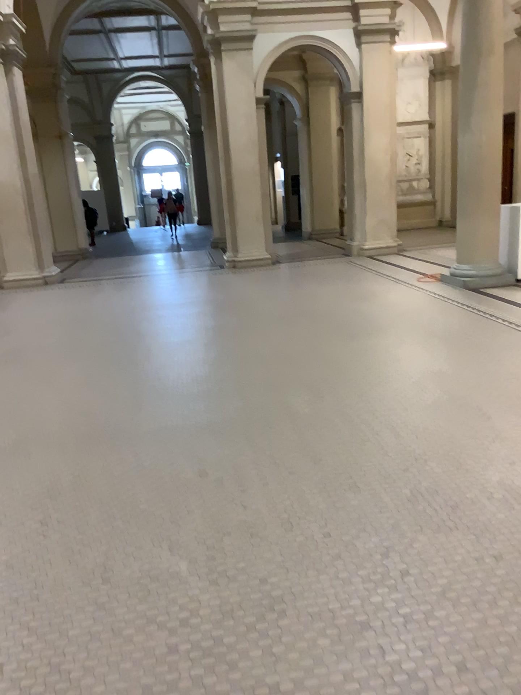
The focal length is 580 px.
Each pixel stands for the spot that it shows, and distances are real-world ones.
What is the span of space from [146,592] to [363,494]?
114 cm

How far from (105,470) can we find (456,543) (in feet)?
6.22

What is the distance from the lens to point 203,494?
2928 millimetres

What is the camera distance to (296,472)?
3090 millimetres

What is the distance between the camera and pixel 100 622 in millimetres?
2105

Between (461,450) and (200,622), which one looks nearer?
(200,622)

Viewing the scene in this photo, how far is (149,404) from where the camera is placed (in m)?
4.22

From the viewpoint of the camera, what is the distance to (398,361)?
480cm

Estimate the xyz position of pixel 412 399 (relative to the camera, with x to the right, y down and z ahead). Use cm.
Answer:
(106, 41, 400)

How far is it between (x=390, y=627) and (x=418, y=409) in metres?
1.99

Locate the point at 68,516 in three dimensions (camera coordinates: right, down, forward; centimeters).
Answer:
(-94, 86, 282)

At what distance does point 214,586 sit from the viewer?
225 cm

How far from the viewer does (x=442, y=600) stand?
2.10m

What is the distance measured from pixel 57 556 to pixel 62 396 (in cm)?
217

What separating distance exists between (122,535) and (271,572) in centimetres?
75

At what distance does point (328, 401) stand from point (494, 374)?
4.40 ft

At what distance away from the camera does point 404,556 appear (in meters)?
2.35

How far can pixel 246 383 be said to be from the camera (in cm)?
451

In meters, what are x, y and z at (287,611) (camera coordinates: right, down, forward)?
(0.10, 0.98, 2.09)
